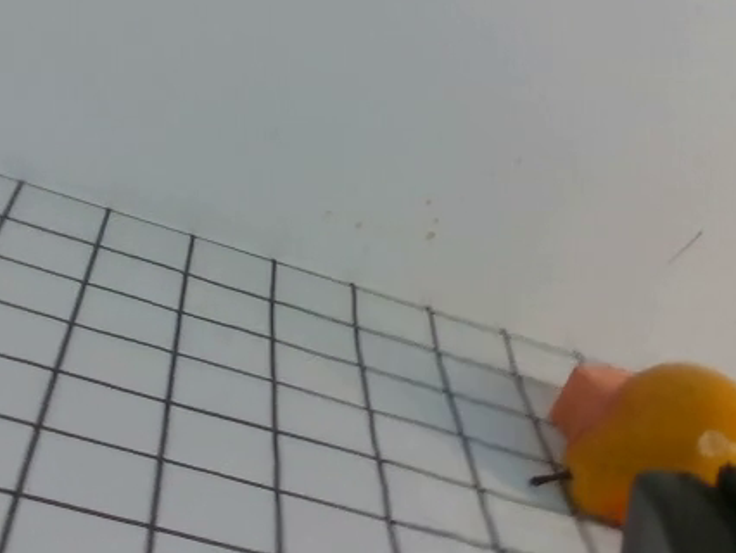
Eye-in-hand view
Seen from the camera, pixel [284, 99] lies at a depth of fifty-five centimetres.
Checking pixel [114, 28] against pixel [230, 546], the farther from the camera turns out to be pixel [114, 28].
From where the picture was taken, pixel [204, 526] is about thirty-eight centimetres away.
